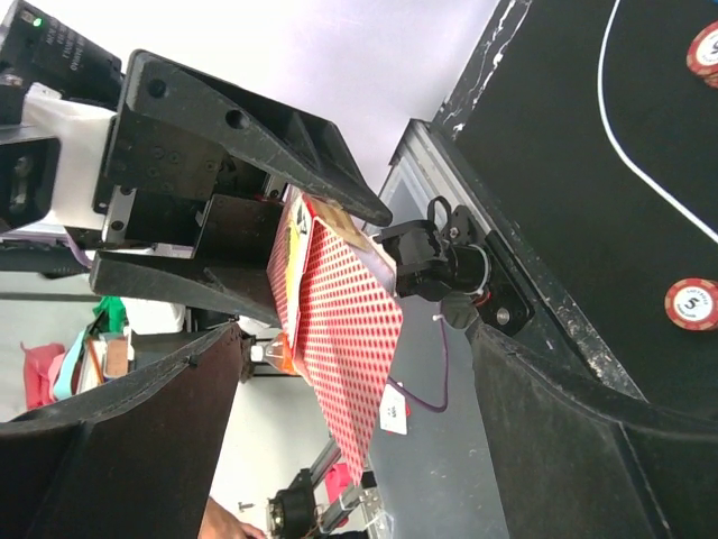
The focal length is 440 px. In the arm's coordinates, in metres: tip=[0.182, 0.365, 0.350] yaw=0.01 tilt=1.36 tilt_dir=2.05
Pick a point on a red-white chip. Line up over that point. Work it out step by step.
Red-white chip: pixel (691, 298)
Going straight down, the gripper lands at: (355, 332)
Offset right in the picture ≈ -0.053 m (measured in the arm's xy plane; from this camera angle, the point appears right of the landing spot)
Offset up in the picture ≈ 0.039 m
Picture right, in the arm's axes = (cos(yaw), sin(yaw)) = (cos(0.01), sin(0.01)) = (1.000, 0.010)
Picture up, in the arm's axes = (-sin(yaw), cos(yaw)) = (-0.010, 1.000)
Move = offset right · picture right + offset up · picture up = -0.053 · (1.000, 0.010) + 0.039 · (-0.010, 1.000) = (-0.053, 0.038) m
Goal = tip + move = (0.182, 0.365) + (-0.053, 0.038) = (0.129, 0.403) m
Distance to move = √((-0.053)² + 0.038²) = 0.065 m
Lined up to begin with (within 0.02 m)? 0.065 ≥ 0.02, so no
